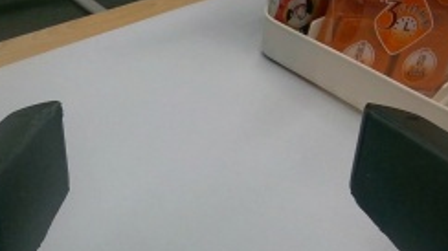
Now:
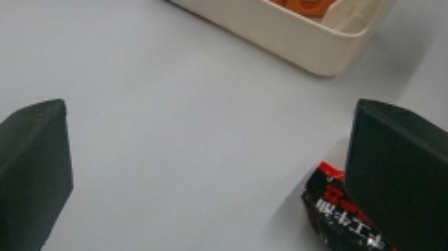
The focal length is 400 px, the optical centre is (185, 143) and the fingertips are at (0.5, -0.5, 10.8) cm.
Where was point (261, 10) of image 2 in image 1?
[366, 78]
